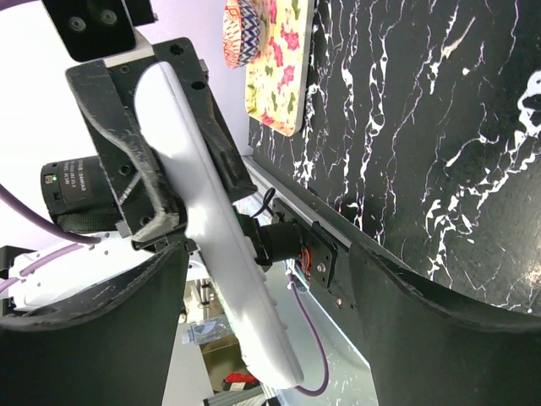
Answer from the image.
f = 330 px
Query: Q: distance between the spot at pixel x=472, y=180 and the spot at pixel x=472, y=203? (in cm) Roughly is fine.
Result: Straight line: 2 cm.
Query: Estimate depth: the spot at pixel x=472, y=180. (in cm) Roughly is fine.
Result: It's about 28 cm away.
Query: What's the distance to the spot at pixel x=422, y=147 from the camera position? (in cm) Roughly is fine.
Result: Roughly 32 cm from the viewpoint.
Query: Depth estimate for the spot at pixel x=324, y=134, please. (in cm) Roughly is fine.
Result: Close to 47 cm.
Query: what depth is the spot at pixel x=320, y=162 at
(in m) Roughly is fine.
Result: Approximately 0.48 m.
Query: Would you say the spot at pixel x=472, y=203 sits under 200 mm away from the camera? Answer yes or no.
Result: no
